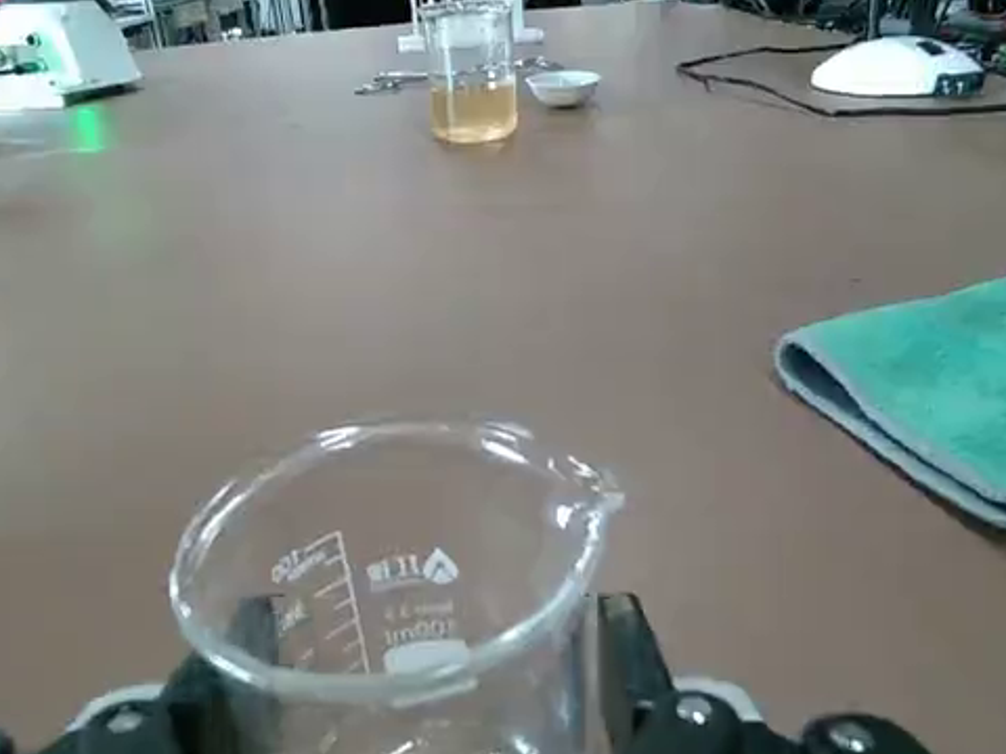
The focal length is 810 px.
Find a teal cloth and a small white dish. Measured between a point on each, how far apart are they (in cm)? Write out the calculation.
Teal cloth: pixel (1004, 390), depth ≈ 23.9 cm
Small white dish: pixel (560, 89), depth ≈ 71.5 cm
Offset in the image plane ≈ 24.7 cm
Depth offset = 71.5 - 23.9 = 47.6 cm
Distance = sqrt(offset in the image plane^2 + depth offset^2) = sqrt(24.7^2 + 47.6^2) = 53.6 cm
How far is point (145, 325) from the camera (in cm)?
36.4
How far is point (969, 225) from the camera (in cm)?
40.2
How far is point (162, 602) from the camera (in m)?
0.205
